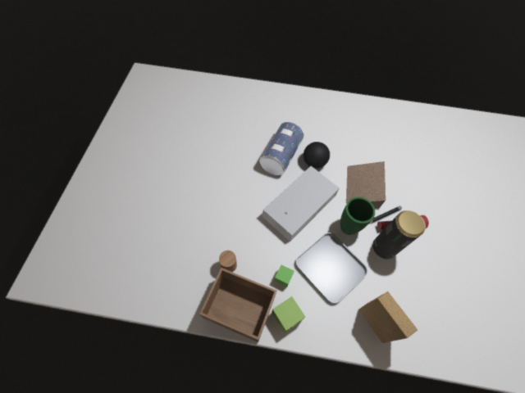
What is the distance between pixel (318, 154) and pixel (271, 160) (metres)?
0.11 m

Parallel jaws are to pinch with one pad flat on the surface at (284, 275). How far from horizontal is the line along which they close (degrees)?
89°

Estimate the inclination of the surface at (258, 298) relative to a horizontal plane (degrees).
0°

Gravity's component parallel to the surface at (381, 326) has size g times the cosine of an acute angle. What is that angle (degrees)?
0°

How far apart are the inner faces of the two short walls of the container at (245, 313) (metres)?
0.11 m

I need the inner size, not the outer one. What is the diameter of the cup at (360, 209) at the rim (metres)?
0.05 m

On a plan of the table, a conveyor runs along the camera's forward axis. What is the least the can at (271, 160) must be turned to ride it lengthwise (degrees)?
23°

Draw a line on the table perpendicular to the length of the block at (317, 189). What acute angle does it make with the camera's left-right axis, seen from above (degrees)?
41°

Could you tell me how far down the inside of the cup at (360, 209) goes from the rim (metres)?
0.08 m

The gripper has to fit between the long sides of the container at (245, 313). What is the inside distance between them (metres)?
0.08 m

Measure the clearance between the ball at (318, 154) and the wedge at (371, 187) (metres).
0.06 m

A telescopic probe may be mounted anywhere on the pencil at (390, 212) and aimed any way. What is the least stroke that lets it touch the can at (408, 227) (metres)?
0.03 m

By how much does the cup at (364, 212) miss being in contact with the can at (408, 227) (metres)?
0.03 m

